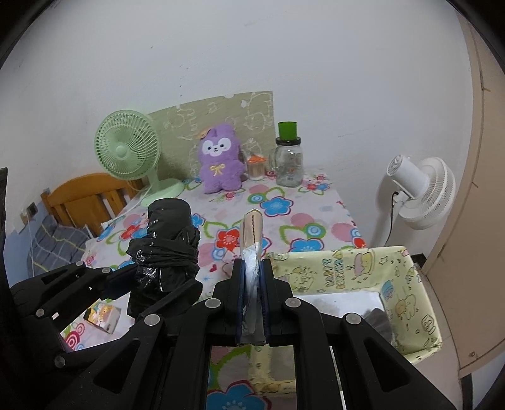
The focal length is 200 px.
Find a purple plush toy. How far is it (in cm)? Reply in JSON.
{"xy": [221, 170], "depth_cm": 55.4}
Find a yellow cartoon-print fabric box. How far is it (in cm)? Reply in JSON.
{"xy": [386, 271], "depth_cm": 22.1}
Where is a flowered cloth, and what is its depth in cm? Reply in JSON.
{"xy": [307, 217], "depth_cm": 43.8}
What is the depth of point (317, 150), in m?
0.632
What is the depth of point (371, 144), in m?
0.594
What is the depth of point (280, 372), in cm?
17.7
